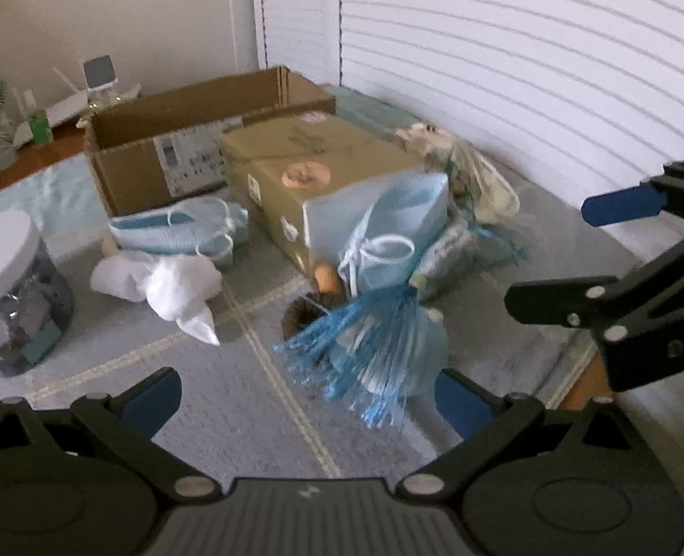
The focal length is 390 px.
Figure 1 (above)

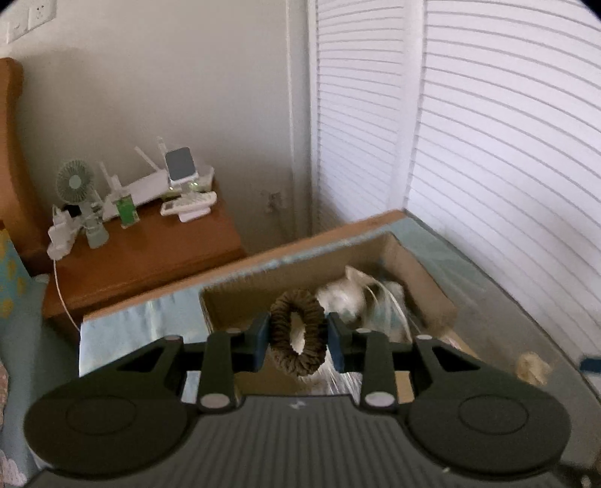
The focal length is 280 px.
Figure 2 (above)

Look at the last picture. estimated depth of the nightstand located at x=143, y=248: 522 millimeters.
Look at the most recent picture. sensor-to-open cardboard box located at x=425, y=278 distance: 277 millimeters.
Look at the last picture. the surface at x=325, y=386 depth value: 196 millimeters.
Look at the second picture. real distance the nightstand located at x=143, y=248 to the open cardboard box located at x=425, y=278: 520 millimeters.
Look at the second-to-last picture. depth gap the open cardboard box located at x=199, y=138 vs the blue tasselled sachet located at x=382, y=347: 125 millimeters.
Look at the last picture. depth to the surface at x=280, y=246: 1109 millimeters.
